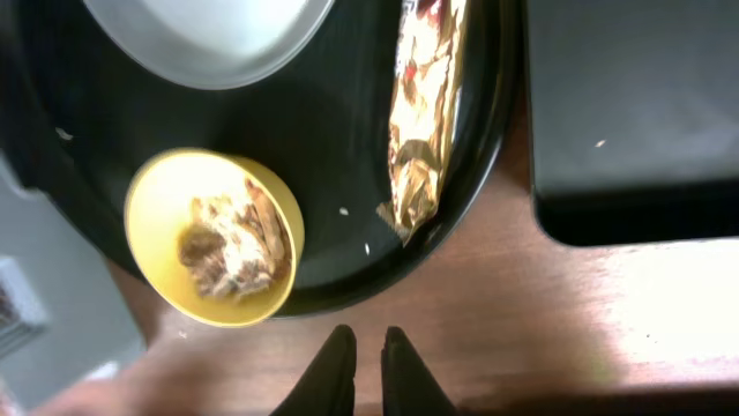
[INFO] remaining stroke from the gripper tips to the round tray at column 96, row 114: 8.3in.
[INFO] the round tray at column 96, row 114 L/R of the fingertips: Left.
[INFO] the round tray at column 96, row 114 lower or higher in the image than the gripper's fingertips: Higher.
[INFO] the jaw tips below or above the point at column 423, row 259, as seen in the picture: Below.
